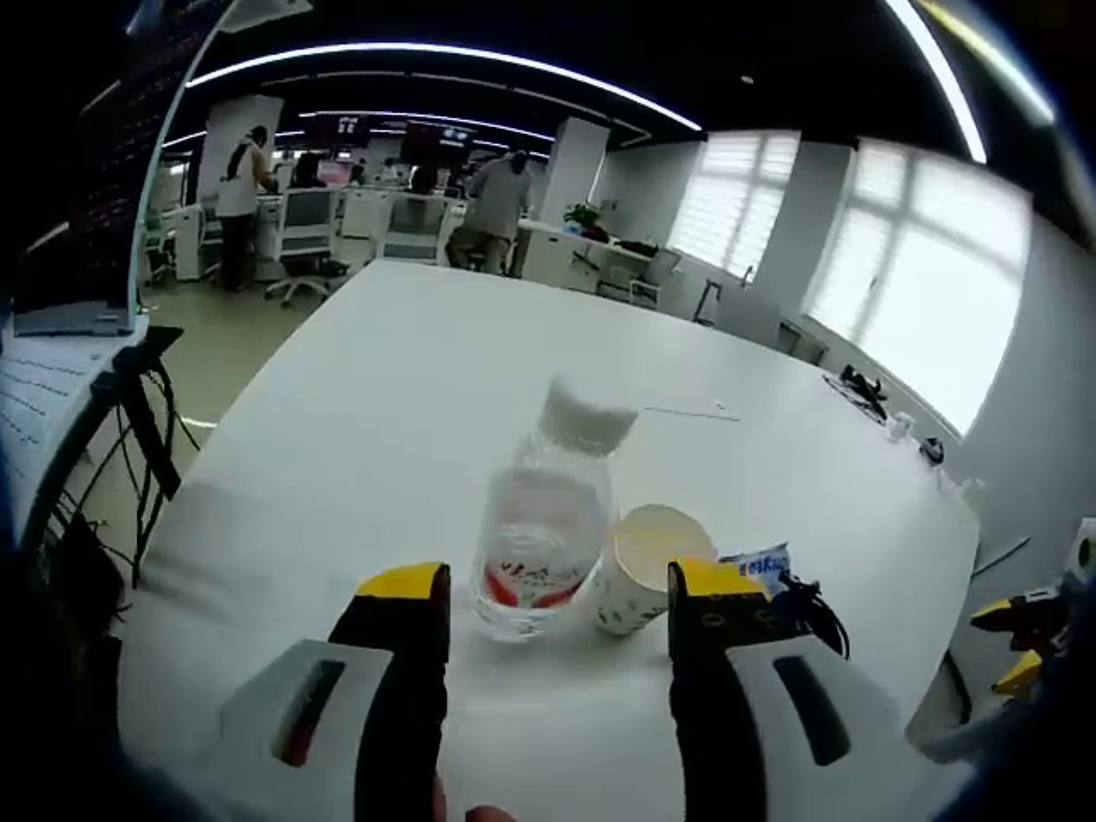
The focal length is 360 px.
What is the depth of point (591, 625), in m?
0.22
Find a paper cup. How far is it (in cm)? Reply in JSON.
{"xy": [656, 535], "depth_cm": 20.8}
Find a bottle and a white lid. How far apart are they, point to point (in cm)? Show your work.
Bottle: pixel (550, 514), depth ≈ 12.9 cm
White lid: pixel (591, 428), depth ≈ 11.7 cm
Gap in the image plane ≈ 3.5 cm
Depth gap = 12.9 - 11.7 = 1.2 cm
Total distance = √(gap in the image plane² + depth gap²) = √(3.5² + 1.2²) = 3.7 cm
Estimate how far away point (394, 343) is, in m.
0.47
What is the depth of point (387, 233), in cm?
205.8
